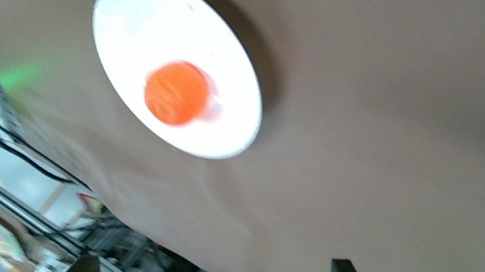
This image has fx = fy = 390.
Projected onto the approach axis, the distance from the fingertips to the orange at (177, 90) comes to 26 cm.
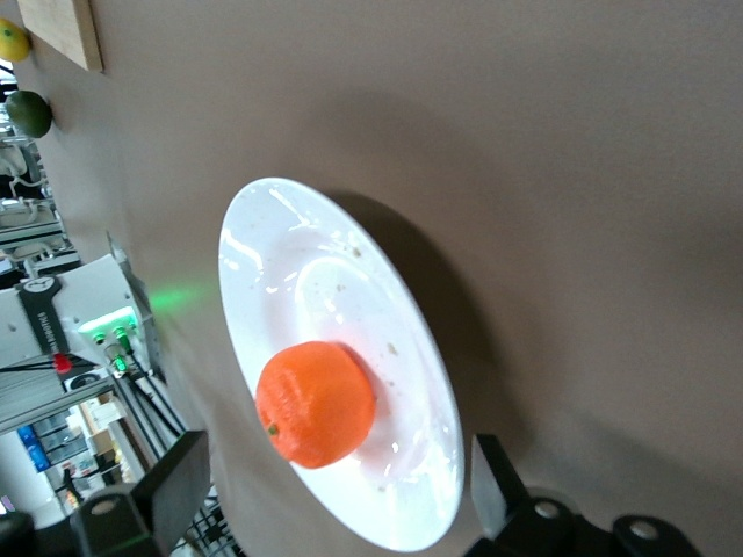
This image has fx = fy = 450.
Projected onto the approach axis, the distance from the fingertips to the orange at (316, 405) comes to 8 cm.
